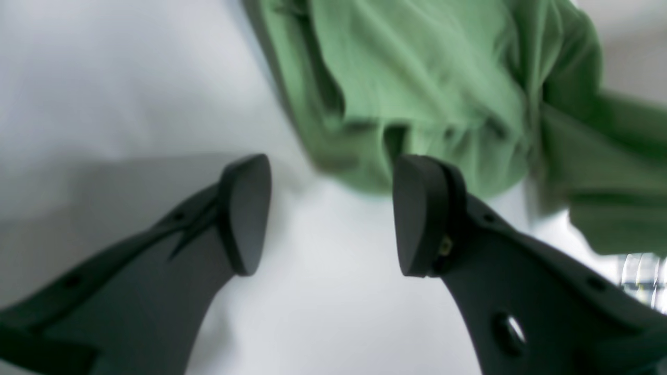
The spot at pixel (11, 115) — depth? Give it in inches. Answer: Depth: 3.0 inches.
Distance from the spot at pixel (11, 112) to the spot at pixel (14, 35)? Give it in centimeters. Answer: Somewhere around 2.3 centimeters.
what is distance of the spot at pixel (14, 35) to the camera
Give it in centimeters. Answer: Depth: 7.8 centimeters.
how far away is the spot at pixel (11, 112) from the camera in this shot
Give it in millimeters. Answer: It's 76 millimeters away.
